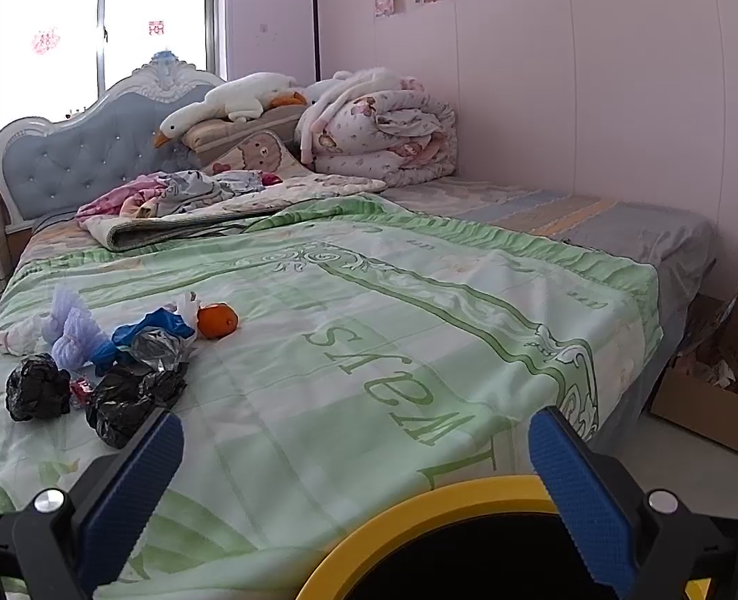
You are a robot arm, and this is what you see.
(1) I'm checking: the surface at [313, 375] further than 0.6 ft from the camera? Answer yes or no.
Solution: yes
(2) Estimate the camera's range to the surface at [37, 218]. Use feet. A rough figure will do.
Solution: 5
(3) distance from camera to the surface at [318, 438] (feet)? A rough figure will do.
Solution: 1
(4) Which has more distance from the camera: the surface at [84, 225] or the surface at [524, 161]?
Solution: surface at [524, 161]
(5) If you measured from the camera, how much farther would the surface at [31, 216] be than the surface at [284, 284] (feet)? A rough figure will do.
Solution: 3
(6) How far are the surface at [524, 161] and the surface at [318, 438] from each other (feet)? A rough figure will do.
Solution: 5
